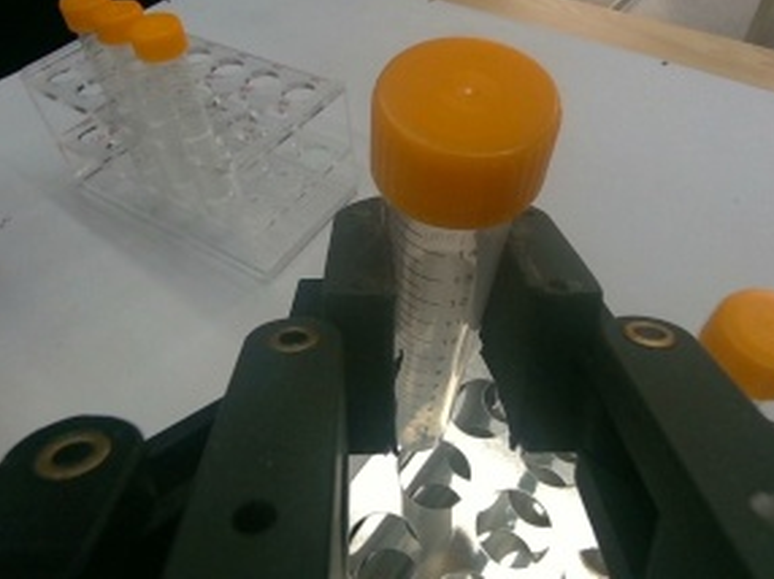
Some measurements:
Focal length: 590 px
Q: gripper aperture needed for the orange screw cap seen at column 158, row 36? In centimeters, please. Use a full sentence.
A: A gripper closing on the orange screw cap seen at column 158, row 36 needs an opening of about 2 centimeters.
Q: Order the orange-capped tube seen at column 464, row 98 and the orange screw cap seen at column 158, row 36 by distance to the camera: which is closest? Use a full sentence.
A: Of the orange-capped tube seen at column 464, row 98 and the orange screw cap seen at column 158, row 36, the one in front from the camera's view is the orange-capped tube.
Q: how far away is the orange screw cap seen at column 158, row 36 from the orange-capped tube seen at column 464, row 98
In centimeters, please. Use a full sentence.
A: Taking depth into account, the orange-capped tube seen at column 464, row 98 and the orange screw cap seen at column 158, row 36 are 20 centimeters apart.
